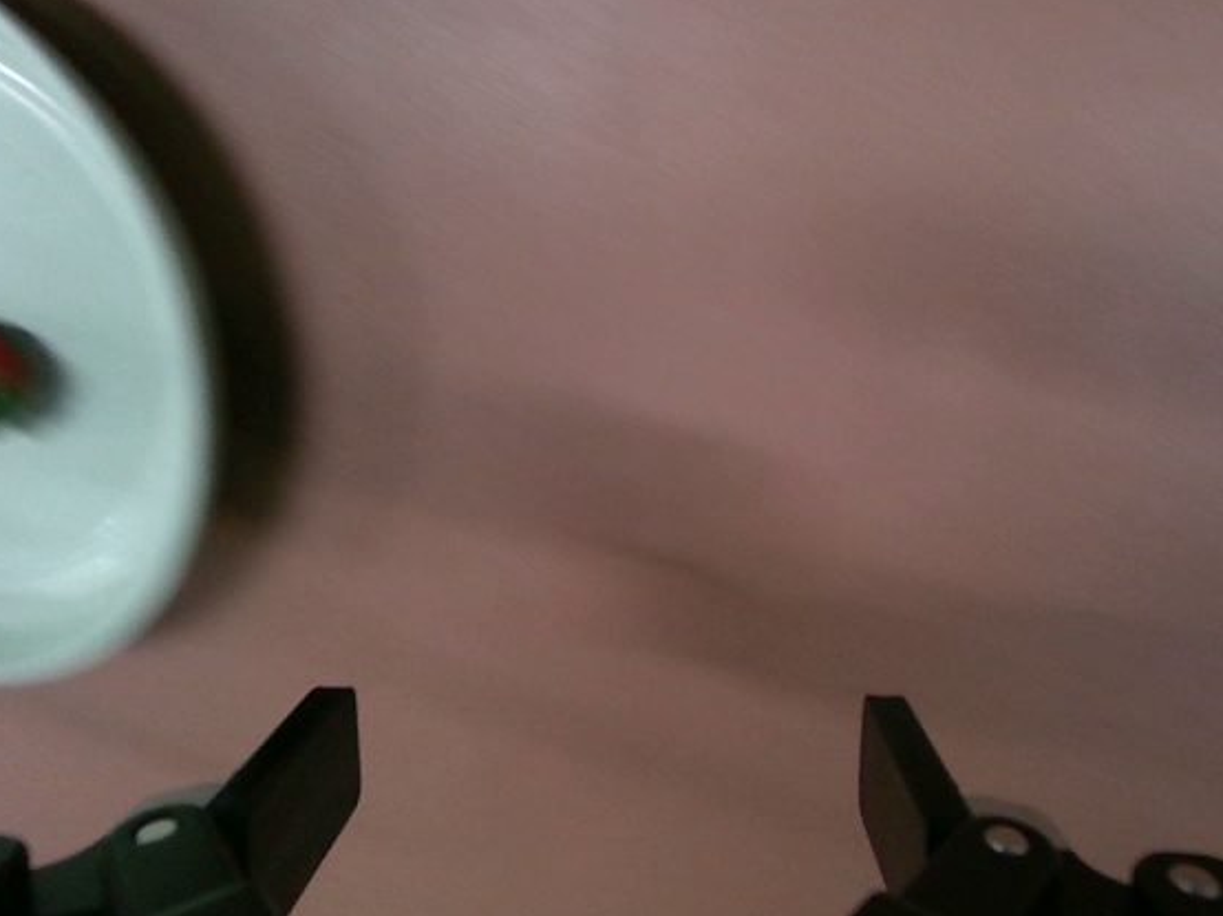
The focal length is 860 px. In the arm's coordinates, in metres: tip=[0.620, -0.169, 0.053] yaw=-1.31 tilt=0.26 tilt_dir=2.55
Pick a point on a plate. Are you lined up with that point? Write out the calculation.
Plate: at (80, 499)
Spot straight below the gripper: (668, 604)
Error right in the image: about -0.167 m
Error up in the image: about 0.024 m
Image right, in the arm's axes = (cos(yaw), sin(yaw)) = (cos(-1.31), sin(-1.31)) = (0.258, -0.966)
Image up, in the arm's axes = (-sin(yaw), cos(yaw)) = (0.966, 0.258)
Move = error right * image right + error up * image up = -0.167 * (0.258, -0.966) + 0.024 * (0.966, 0.258) = (-0.020, 0.168) m
Goal = tip + move = (0.620, -0.169) + (-0.020, 0.168) = (0.600, -0.001) m
Length of the move = sqrt((-0.020)^2 + 0.168^2) = 0.169 m
Lined up (within 0.02 m)? 0.169 >= 0.02, so no
